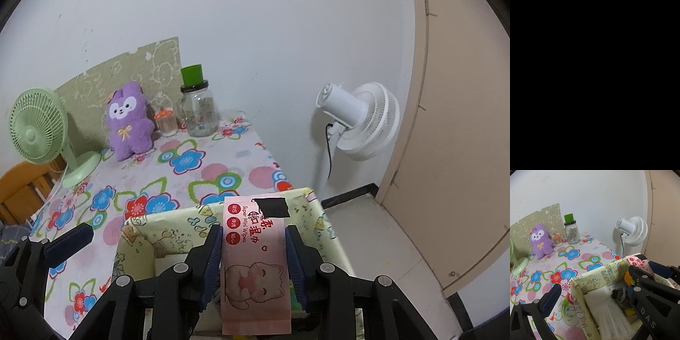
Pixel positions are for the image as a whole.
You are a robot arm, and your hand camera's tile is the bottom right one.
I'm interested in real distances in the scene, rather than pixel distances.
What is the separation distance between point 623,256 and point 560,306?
1.035 meters

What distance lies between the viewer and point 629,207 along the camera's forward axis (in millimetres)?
694

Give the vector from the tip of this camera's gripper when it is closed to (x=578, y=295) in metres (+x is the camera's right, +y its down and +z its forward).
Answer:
(-0.031, 0.034, 0.016)

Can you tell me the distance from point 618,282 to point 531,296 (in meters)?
0.327

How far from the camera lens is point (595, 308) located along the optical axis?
14.6cm

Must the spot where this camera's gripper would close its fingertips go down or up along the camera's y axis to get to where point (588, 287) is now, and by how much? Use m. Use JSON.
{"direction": "down", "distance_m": 0.033}

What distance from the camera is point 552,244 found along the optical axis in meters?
0.450

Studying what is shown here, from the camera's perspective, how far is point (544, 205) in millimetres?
379

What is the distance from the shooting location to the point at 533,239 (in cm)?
37.7

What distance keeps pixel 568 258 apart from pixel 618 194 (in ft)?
2.330

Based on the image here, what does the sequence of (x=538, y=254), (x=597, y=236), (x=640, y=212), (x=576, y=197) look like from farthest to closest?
1. (x=640, y=212)
2. (x=597, y=236)
3. (x=576, y=197)
4. (x=538, y=254)

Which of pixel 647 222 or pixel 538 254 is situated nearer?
pixel 538 254

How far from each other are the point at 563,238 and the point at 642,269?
0.554 metres

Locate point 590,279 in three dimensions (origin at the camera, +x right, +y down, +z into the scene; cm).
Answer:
(-1.0, 5.4, 17.2)

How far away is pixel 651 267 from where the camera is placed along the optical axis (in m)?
0.119

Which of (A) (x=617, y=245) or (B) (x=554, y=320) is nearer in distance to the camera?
(B) (x=554, y=320)

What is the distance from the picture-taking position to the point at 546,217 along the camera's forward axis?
43.3 centimetres

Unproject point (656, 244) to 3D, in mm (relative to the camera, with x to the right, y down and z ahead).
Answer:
(844, -163, 871)

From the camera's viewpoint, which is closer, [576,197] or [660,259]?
[576,197]

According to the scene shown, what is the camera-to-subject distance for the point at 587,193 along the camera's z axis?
0.471m

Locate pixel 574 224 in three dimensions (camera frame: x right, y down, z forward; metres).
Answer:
(-0.117, -0.177, 0.429)

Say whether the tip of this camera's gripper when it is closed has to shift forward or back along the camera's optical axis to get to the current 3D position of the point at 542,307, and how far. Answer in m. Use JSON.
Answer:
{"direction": "back", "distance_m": 0.074}

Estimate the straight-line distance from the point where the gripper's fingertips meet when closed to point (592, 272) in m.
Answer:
0.039

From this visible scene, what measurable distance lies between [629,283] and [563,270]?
10.22 inches

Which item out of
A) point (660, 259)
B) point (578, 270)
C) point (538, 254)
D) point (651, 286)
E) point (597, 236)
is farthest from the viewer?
point (660, 259)

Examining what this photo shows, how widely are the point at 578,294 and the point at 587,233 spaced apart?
1.709ft

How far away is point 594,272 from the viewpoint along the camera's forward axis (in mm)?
167
